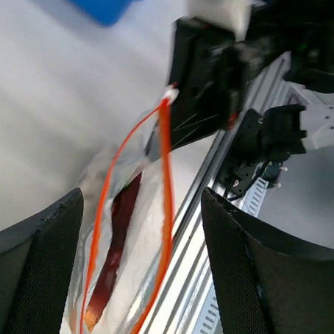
finger-to-food at (116, 253) gap (centimeters) = 30.2
